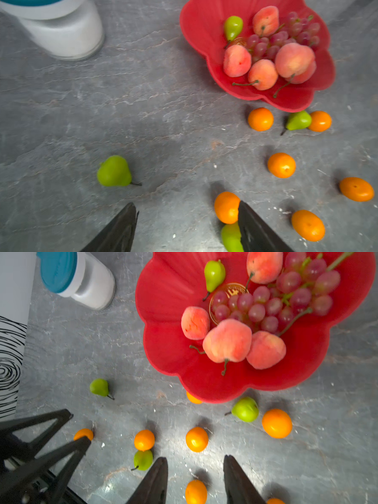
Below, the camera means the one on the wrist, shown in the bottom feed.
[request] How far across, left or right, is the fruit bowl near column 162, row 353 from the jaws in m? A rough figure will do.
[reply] Measured left/right from the fingertips, the fruit bowl near column 162, row 353 sits 0.04 m left.
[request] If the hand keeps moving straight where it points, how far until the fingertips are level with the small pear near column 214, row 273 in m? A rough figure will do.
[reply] The forward distance from the fingertips along the gripper's axis to the small pear near column 214, row 273 is 0.17 m.
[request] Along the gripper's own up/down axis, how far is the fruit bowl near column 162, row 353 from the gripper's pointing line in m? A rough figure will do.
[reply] In the end effector frame, the vertical misalignment between the approach axis and the fruit bowl near column 162, row 353 is 0.03 m up.
